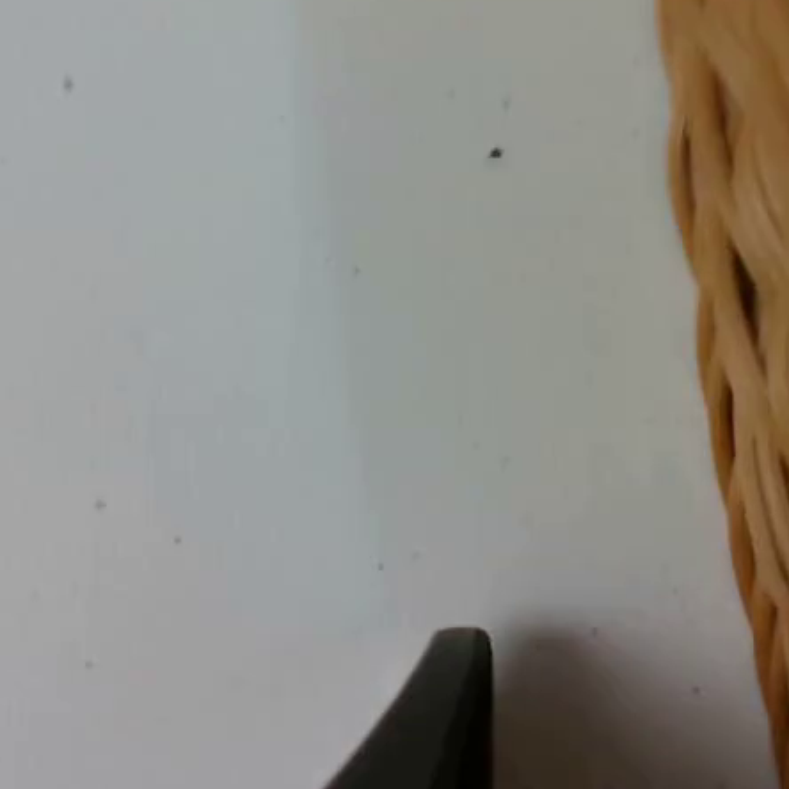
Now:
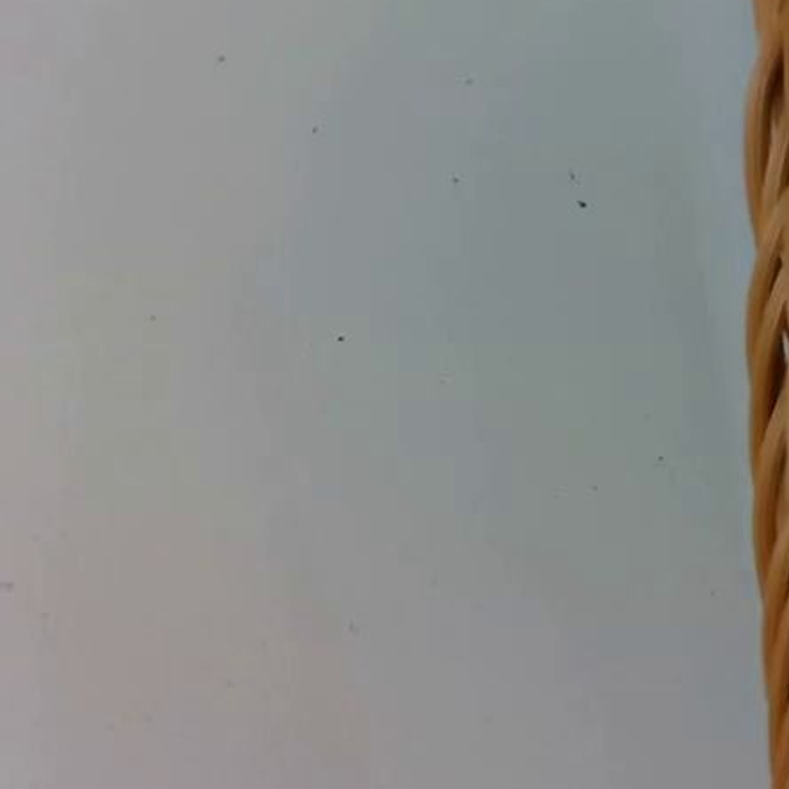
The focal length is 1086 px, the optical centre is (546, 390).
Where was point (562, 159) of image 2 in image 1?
out of view
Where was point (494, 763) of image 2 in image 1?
out of view
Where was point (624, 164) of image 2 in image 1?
out of view
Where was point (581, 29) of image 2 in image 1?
out of view
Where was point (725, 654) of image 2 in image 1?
out of view
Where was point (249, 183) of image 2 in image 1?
out of view
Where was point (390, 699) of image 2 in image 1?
out of view
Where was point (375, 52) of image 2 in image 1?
out of view
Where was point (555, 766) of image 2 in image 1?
out of view
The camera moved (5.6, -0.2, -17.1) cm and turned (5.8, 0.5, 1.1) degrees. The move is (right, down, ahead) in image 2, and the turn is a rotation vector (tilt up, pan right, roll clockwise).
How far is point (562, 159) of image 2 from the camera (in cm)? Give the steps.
Match in image 1: out of view, so can't triangulate
Depth by eye ≈ 37.5 cm
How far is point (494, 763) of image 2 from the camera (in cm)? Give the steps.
Match in image 1: out of view, so can't triangulate
Depth by eye ≈ 31.3 cm
